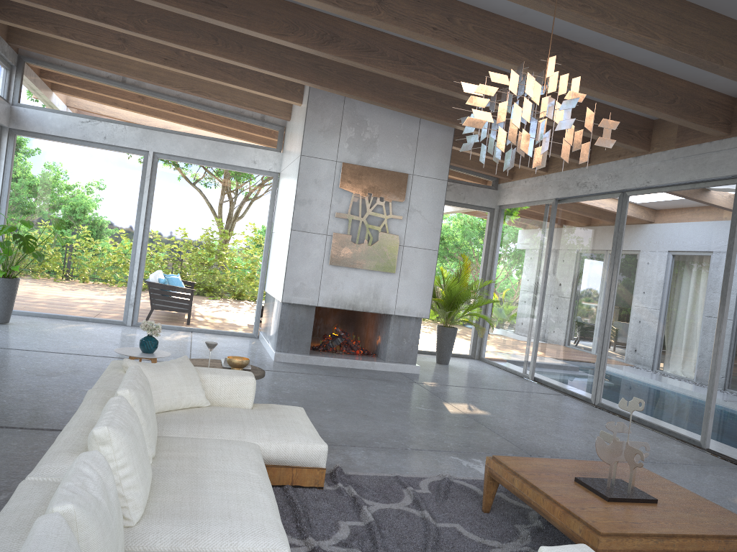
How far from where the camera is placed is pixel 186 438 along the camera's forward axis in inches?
135

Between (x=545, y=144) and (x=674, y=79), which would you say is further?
(x=674, y=79)

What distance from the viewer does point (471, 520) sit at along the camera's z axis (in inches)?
143

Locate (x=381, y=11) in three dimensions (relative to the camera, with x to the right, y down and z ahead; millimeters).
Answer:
(106, -2222, 5362)

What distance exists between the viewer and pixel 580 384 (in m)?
8.48

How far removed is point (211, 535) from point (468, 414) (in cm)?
450

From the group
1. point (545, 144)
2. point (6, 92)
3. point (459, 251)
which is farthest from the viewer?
point (459, 251)

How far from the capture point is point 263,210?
33.6 ft

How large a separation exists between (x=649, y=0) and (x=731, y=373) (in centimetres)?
874

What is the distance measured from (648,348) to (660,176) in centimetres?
197

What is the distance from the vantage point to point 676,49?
4.76 m

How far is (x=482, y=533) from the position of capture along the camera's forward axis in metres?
3.47

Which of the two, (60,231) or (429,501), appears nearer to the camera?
(429,501)

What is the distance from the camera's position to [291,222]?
8.21m

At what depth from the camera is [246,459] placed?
3242 millimetres

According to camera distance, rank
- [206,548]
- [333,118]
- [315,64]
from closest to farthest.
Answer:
1. [206,548]
2. [315,64]
3. [333,118]

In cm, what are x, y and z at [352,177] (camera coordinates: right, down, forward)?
(-21, -129, 834)

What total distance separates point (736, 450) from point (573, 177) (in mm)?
4112

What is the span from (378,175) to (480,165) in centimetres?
276

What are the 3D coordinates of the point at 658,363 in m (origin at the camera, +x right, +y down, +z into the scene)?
(3.24, 0.98, 7.13)

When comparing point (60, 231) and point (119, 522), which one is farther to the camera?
point (60, 231)

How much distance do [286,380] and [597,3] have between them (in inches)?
186

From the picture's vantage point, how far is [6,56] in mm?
8712
